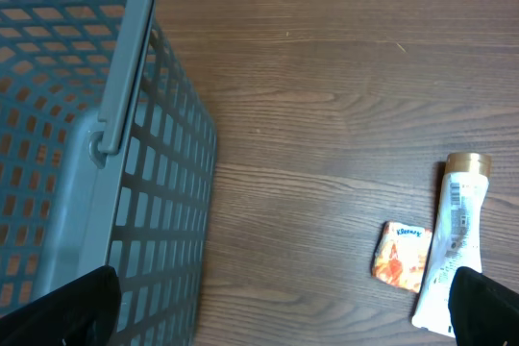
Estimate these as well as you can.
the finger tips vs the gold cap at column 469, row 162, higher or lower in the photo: lower
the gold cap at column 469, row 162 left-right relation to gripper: right
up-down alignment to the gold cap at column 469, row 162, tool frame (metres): down by 0.074
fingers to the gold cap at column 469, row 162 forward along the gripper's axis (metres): 0.257
